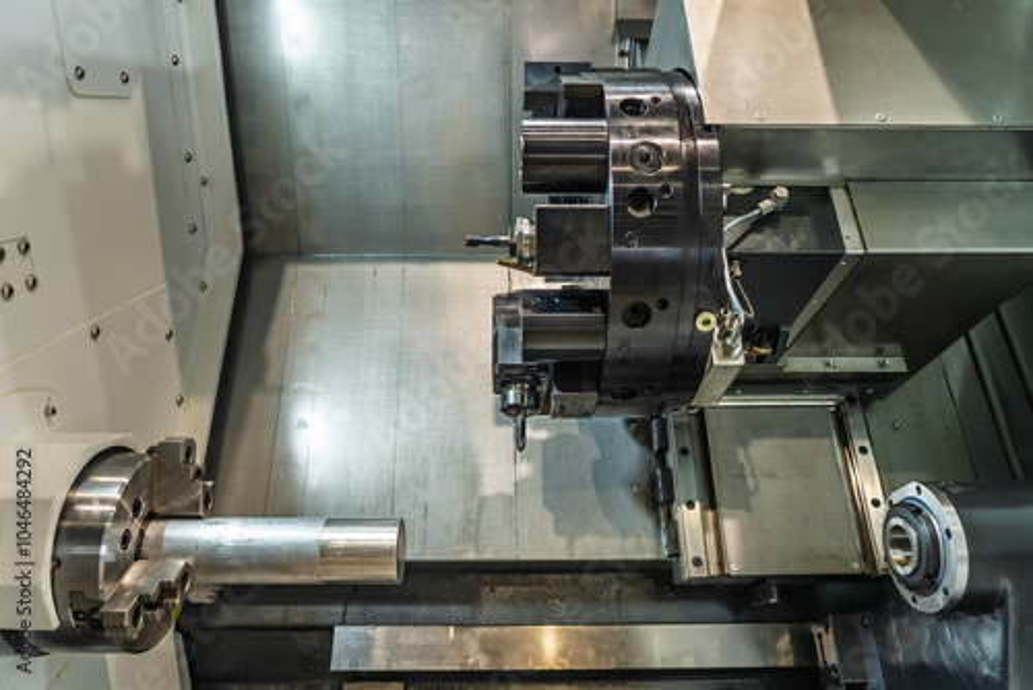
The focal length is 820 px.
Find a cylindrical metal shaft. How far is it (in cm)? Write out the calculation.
Location: (284, 550)
Edges: (143, 544), (403, 554)
Apparent span = √((403 − 143)² + (554 − 544)²) = 260 px
Physical span ≈ 33.8 cm
Depth = focal length × physical span / apparent span = 820 × 33.8 / 260 = 106.6 cm
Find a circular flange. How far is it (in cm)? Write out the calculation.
Location: (926, 548)
Edges: (912, 482), (938, 610)
Apparent span = √((938 − 912)² + (610 − 482)²) = 131 px
Physical span ≈ 18.4 cm
Depth = focal length × physical span / apparent span = 820 × 18.4 / 131 = 115.2 cm
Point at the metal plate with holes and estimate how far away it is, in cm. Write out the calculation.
Location: (781, 492)
Edges: (746, 408), (819, 573)
Apparent span = √((819 − 746)² + (573 − 408)²) = 180 px
Physical span ≈ 31.4 cm
Depth = focal length × physical span / apparent span = 820 × 31.4 / 180 = 143.0 cm
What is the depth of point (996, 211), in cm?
113.3
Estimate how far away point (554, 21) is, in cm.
166.8
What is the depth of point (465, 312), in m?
1.70
